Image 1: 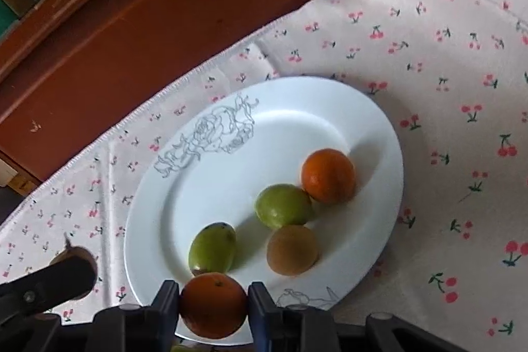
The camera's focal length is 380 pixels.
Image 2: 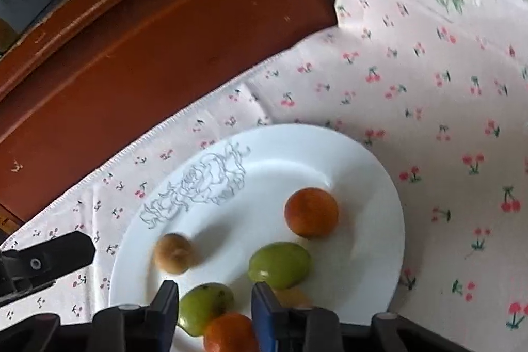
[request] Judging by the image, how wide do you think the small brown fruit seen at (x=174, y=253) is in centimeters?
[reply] 2.9 cm.
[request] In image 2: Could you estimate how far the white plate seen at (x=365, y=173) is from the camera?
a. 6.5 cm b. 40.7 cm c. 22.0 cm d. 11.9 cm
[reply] c
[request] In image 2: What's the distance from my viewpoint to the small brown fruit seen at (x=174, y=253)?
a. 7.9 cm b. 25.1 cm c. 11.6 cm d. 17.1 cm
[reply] b
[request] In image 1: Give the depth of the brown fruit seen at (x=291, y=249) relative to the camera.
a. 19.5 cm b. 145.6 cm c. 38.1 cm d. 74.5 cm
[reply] a
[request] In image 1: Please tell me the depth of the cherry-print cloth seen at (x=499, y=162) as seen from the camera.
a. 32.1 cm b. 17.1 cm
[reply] b
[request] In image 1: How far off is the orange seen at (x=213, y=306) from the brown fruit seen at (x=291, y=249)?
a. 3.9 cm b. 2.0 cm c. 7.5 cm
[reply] c
